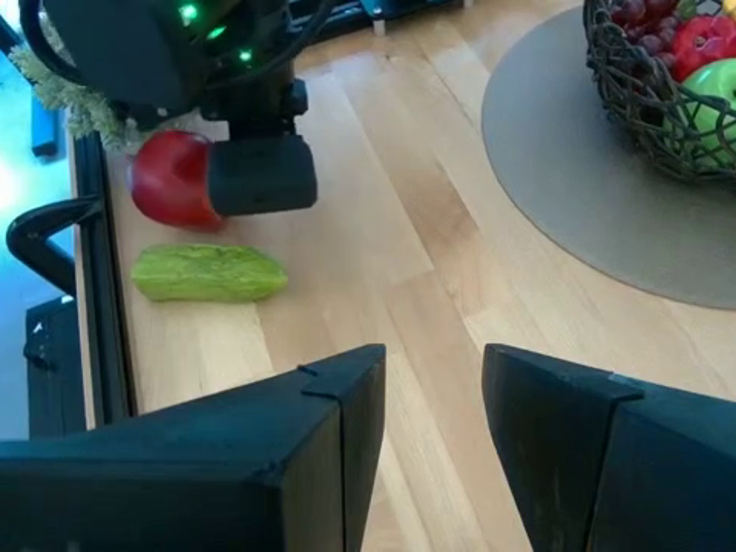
What is the distance between the camera and the spot at pixel [500, 62]?
Options: 84.2 centimeters | 230.4 centimeters | 50.9 centimeters | 139.2 centimeters
-> 50.9 centimeters
How far away does the spot at pixel [545, 108] sit from the point where this was shot?
Options: 12.0 centimeters | 6.1 centimeters | 23.6 centimeters | 46.3 centimeters
-> 46.3 centimeters
How far does the camera sit from the spot at pixel [54, 161]?
Options: 183.5 centimeters | 293.3 centimeters
-> 183.5 centimeters
If I'm looking through this camera, how far away is the spot at pixel [20, 285]?
Options: 318.2 centimeters | 1378.5 centimeters | 662.3 centimeters | 152.9 centimeters
-> 152.9 centimeters
which of the spot at pixel [284, 164] and the spot at pixel [213, 49] does the camera see from farther away
Options: the spot at pixel [284, 164] | the spot at pixel [213, 49]
-> the spot at pixel [284, 164]
If I'm looking through this camera, how far away is the spot at pixel [621, 298]?
Options: 24.1 centimeters | 35.7 centimeters | 16.3 centimeters
-> 35.7 centimeters
Q: distance between the spot at pixel [500, 62] and the spot at pixel [213, 49]?
Options: 36.7 centimeters | 64.8 centimeters
-> 36.7 centimeters
Not the pixel distance, the real one: how far is the spot at pixel [545, 108] from the spot at pixel [54, 161]?
Options: 98.9 centimeters | 51.3 centimeters | 190.6 centimeters | 367.4 centimeters
-> 190.6 centimeters
